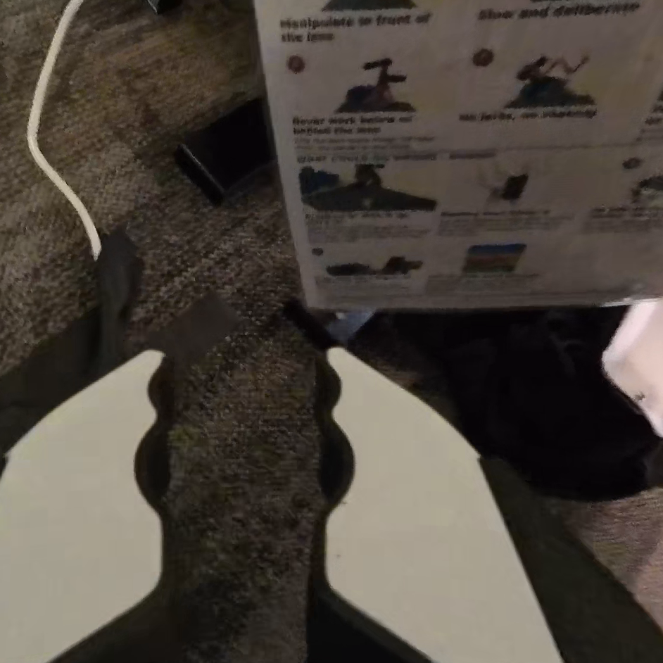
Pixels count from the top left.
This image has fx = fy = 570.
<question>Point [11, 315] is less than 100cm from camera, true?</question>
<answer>yes</answer>
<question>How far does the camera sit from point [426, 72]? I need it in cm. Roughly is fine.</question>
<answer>29</answer>
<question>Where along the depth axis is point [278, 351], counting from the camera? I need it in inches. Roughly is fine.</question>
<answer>25</answer>
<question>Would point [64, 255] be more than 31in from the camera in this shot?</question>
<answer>no</answer>
